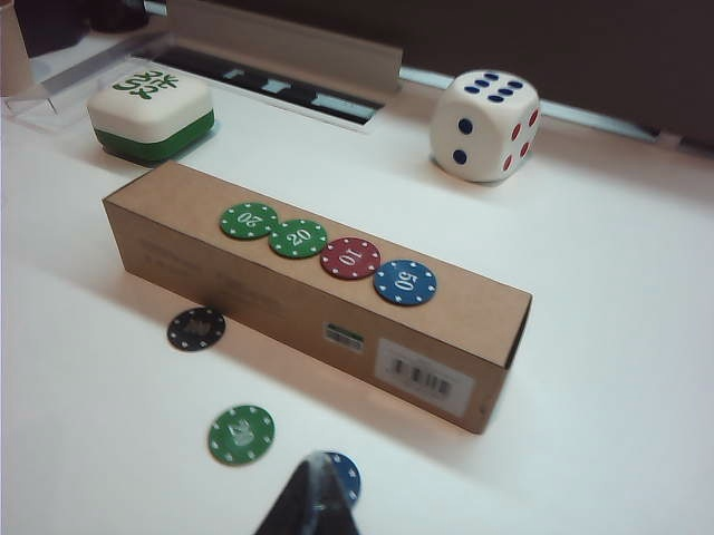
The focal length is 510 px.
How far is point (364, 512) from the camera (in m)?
0.273
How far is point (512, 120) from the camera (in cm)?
45.9
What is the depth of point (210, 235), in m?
0.331
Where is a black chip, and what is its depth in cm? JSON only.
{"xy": [196, 329], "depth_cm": 35.5}
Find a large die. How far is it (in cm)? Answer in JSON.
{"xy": [484, 123], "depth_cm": 46.2}
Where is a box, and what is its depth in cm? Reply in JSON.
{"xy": [440, 353], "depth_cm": 28.4}
